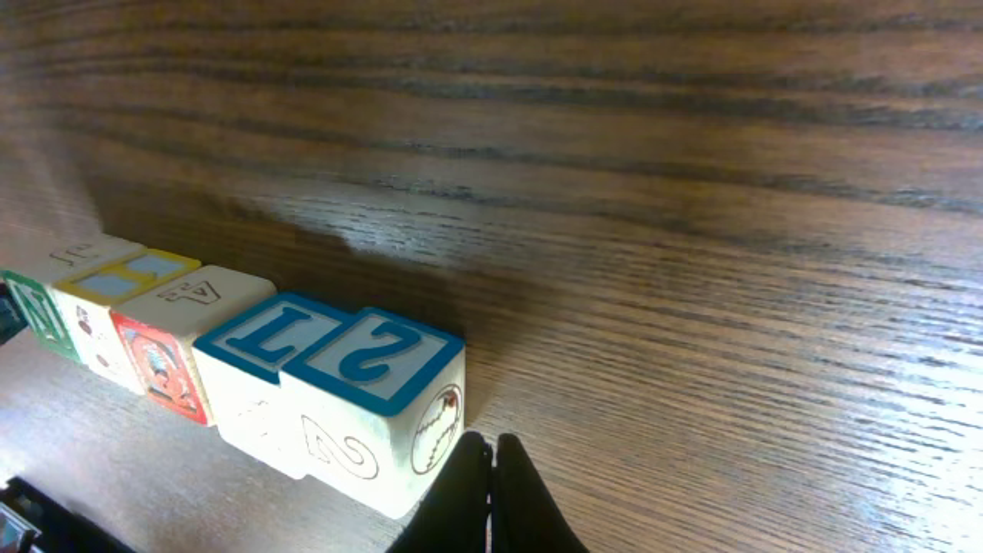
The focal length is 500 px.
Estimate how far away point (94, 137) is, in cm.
15.4
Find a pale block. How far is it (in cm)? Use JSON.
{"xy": [172, 314], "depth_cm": 12.6}
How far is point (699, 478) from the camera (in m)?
0.10
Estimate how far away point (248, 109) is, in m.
0.12
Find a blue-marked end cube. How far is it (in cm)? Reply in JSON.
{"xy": [374, 363], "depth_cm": 10.6}
